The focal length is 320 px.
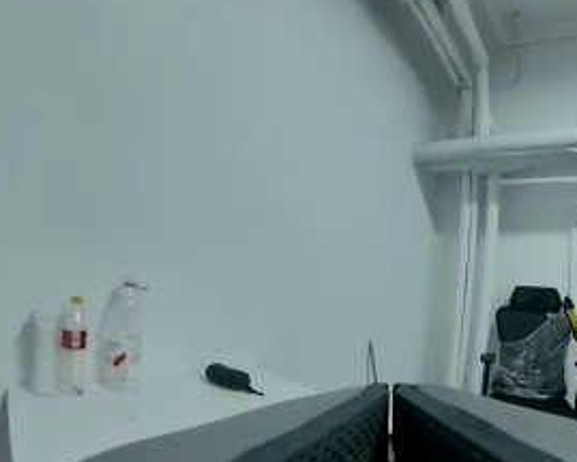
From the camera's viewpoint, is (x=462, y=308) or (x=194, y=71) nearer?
(x=194, y=71)

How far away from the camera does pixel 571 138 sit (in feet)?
4.701

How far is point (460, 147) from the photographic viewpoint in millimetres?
2016

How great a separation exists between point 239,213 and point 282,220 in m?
0.216

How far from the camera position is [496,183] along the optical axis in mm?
2090

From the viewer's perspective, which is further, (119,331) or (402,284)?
(402,284)

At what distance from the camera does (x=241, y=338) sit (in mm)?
1240

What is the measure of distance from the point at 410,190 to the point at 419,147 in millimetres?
357

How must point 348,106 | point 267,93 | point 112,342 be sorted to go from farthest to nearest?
point 348,106
point 267,93
point 112,342

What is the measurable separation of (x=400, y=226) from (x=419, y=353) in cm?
105.8

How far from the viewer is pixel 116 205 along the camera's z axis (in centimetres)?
95.4

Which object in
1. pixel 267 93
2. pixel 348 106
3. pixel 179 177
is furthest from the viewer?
pixel 348 106

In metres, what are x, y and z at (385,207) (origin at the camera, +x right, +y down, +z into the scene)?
(0.605, -0.152, 1.984)

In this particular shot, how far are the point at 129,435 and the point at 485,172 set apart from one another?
2.572 metres

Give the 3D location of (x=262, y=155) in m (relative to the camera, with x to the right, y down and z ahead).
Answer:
(-0.110, -0.302, 1.326)

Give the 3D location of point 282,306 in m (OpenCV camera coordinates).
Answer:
(-0.033, 0.317, 1.382)

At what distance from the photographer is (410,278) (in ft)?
7.295

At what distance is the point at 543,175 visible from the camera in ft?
6.474

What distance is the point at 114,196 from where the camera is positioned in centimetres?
95.0

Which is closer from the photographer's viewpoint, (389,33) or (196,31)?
(196,31)

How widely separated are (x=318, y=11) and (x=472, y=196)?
171.1 centimetres

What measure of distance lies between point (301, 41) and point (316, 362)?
5.087 feet

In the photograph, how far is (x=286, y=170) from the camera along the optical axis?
1412 millimetres
